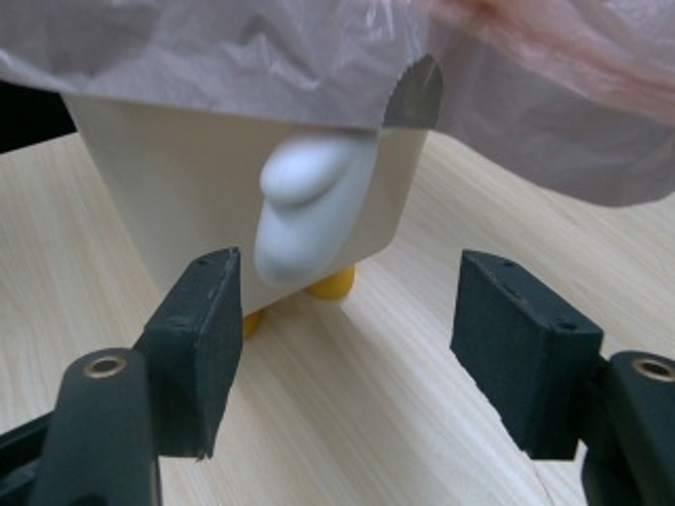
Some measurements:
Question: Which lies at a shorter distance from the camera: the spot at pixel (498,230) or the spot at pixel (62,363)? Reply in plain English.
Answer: Between the spot at pixel (498,230) and the spot at pixel (62,363), the one that comes first in depth is the spot at pixel (62,363).

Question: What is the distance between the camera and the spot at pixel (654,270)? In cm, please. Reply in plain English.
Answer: The spot at pixel (654,270) has a depth from the camera of 36.3 centimetres.

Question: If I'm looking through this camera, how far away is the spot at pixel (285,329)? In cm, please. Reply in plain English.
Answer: The depth at the spot at pixel (285,329) is 30.4 centimetres.

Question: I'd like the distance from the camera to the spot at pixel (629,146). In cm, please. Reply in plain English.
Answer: In this image, the depth of the spot at pixel (629,146) is roughly 12.2 centimetres.

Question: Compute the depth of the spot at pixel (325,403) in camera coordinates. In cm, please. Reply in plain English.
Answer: The photo places the spot at pixel (325,403) at a depth of 27.3 centimetres.

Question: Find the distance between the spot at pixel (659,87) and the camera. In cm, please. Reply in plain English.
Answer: The range from the camera to the spot at pixel (659,87) is 11.2 centimetres.

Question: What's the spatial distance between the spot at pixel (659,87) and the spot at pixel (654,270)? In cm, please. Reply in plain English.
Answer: Measured point to point, the spot at pixel (659,87) and the spot at pixel (654,270) are 30.6 centimetres apart.

